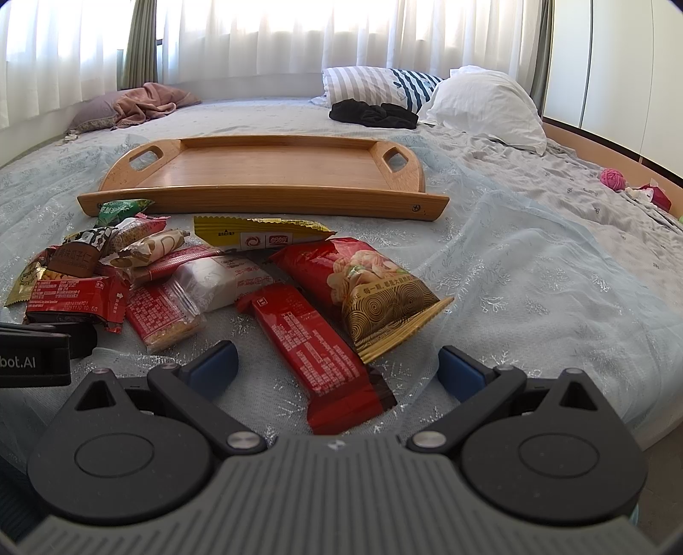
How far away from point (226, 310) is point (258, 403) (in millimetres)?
59

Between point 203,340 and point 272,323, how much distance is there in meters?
0.038

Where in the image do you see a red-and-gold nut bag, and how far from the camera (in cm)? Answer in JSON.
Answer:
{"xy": [372, 290], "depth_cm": 14.1}

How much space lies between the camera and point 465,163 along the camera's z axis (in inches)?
19.17

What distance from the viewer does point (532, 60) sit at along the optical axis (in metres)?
1.330

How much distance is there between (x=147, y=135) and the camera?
661 millimetres

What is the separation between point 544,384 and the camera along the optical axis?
7.4cm

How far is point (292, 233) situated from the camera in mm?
171

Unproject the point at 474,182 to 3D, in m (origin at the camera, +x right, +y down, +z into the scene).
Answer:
(0.172, -0.116, 0.372)

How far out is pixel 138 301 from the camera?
155 mm

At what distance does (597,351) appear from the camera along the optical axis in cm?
14.2

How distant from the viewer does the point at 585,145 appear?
102.2 centimetres

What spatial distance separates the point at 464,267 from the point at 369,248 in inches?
3.13

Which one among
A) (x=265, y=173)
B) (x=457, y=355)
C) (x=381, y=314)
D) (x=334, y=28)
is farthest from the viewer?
(x=334, y=28)

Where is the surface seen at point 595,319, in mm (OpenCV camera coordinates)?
(178, 33, 167)

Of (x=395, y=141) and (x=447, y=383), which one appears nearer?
(x=447, y=383)

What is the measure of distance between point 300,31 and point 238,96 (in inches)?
19.78

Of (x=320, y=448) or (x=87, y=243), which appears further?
(x=87, y=243)
